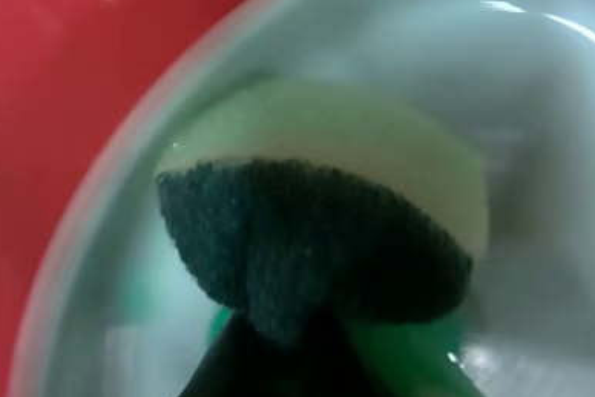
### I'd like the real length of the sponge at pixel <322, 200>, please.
6.7 cm, roughly.

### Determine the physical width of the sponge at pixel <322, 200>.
About 4.5 cm across.

